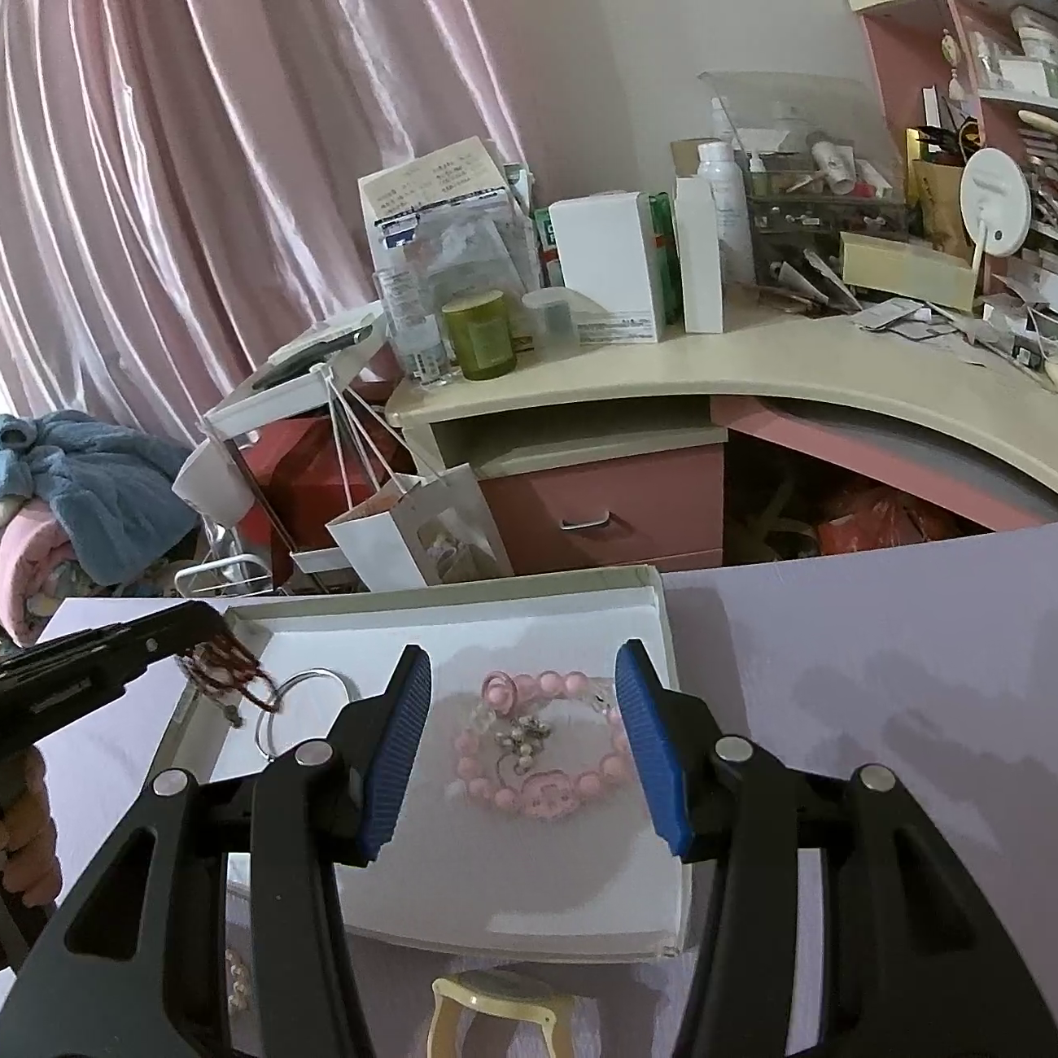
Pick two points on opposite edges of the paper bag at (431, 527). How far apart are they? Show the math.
Actual span ≈ 20.1 cm
Edges: (336, 540), (492, 519)
Span in the image = √((492 - 336)² + (540 - 519)²) = 157 px
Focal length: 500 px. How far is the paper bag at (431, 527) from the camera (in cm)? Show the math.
Depth = focal length · actual span / span in the image = 500 · 20.1 / 157 = 64.0 cm
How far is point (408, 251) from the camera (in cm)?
51.7
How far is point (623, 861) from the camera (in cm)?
17.0
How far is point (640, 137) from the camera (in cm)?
65.0
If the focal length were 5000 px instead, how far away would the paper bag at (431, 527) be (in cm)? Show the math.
Depth = focal length · actual span / span in the image = 5000 · 20.1 / 157 = 640.1 cm
